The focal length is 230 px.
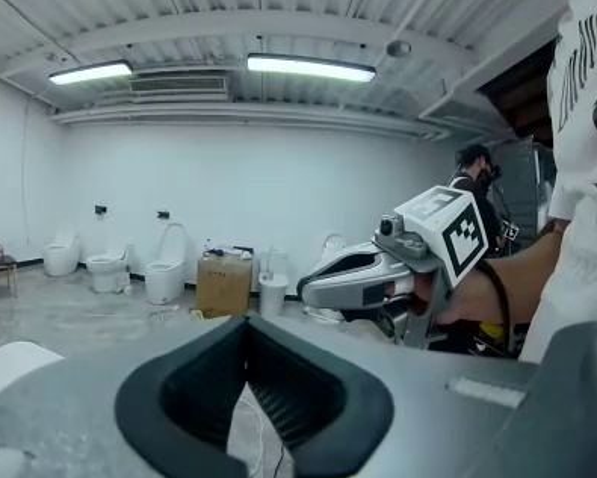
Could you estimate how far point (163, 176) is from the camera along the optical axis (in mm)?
2910

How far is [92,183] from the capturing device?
8.790 feet

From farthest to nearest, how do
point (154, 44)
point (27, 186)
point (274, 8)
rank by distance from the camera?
point (27, 186) > point (154, 44) > point (274, 8)

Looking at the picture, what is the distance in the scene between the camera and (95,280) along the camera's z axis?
2206 millimetres

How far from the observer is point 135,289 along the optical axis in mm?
2605

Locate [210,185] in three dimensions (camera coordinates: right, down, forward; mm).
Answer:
(-1244, -769, 3050)

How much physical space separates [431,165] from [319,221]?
2.177 metres

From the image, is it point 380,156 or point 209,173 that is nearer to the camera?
point 209,173

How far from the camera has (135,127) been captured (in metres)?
2.749

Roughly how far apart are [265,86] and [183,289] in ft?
10.145

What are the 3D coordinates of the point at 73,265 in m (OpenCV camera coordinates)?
(-3.429, 0.546, 2.494)

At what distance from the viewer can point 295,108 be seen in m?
2.711

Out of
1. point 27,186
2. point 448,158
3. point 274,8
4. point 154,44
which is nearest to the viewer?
point 274,8

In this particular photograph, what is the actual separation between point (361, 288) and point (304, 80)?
314.4cm

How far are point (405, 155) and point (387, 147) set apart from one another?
1.122ft

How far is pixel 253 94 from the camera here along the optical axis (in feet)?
9.578

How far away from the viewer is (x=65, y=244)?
2.403 metres

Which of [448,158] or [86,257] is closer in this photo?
[86,257]

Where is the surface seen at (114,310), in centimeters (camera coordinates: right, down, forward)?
(-195.6, 87.2, 196.6)

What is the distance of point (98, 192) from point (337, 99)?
403.0cm

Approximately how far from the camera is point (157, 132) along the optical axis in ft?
9.284

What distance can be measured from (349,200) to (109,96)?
4.078 meters

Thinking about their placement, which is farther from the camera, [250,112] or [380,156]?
[380,156]
